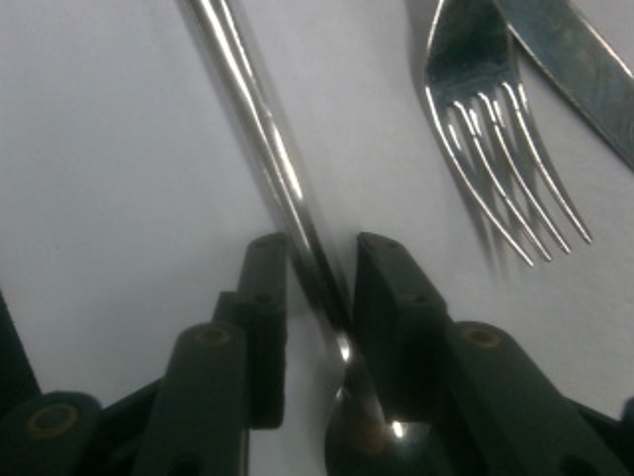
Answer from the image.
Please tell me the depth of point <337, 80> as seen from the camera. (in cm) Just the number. 10.5
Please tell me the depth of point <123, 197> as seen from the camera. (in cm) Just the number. 10.2
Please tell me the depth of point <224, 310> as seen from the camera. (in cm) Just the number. 7.5
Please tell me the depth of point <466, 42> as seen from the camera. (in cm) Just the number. 10.4
